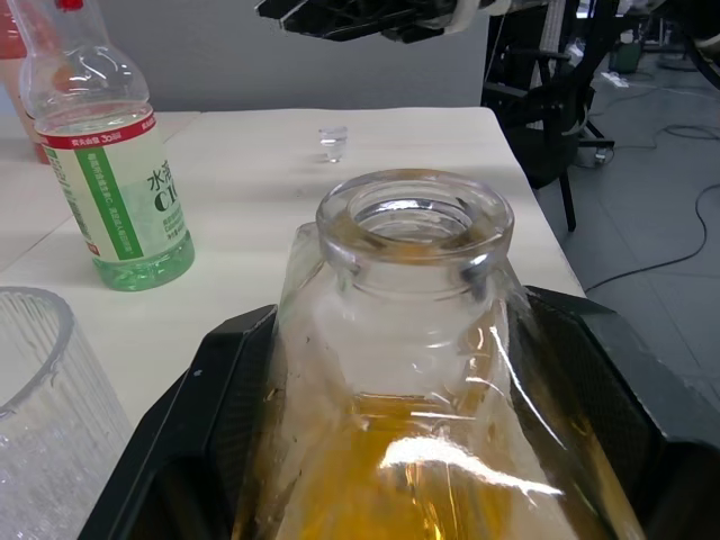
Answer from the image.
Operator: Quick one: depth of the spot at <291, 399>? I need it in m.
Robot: Looks like 0.08 metres.
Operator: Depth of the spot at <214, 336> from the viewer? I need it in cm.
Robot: Estimated at 8 centimetres.
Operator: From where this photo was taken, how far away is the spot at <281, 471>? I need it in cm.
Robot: I'd say 7 centimetres.
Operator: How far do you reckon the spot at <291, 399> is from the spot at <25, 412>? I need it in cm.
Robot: Around 7 centimetres, point to point.
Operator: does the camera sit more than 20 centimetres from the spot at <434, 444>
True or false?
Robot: false
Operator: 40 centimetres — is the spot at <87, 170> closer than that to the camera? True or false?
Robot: true
